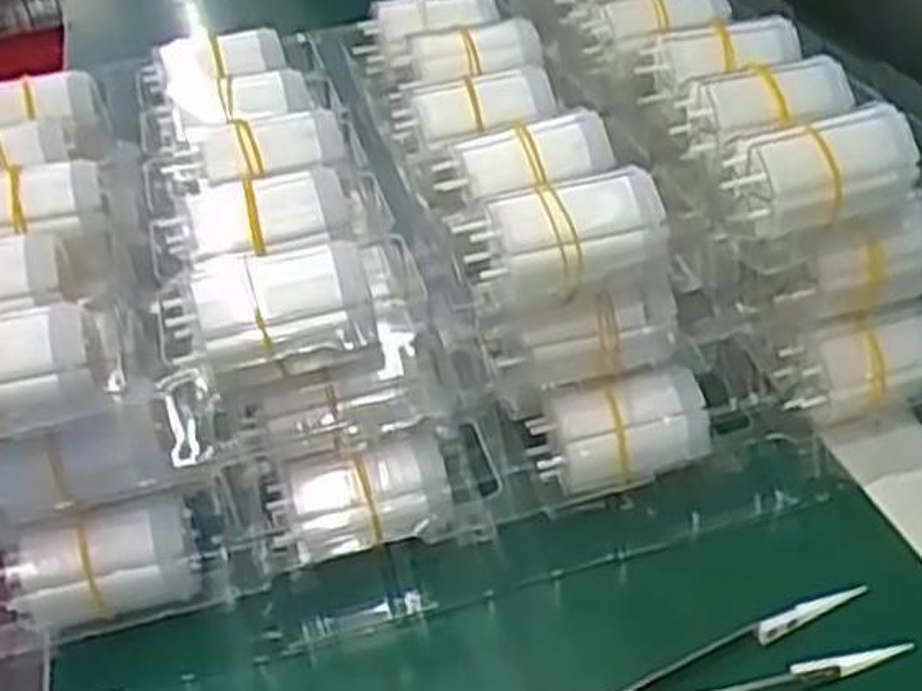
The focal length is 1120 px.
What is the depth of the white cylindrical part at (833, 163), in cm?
39.0
